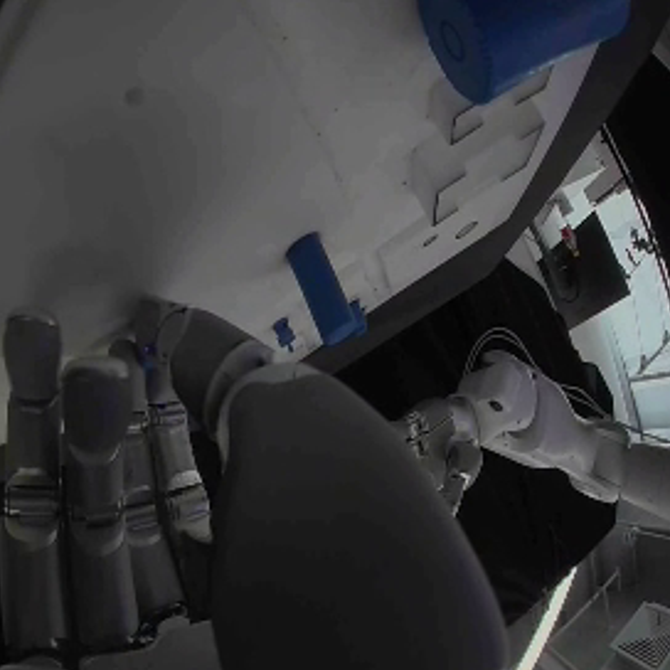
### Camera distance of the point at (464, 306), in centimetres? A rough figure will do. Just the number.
132

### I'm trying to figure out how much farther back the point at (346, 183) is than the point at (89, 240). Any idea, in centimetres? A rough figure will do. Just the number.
8

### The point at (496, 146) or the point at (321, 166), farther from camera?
point at (496, 146)

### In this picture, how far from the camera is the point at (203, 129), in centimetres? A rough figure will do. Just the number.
7

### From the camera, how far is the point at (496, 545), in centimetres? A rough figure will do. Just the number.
122

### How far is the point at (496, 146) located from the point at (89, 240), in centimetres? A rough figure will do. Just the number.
17

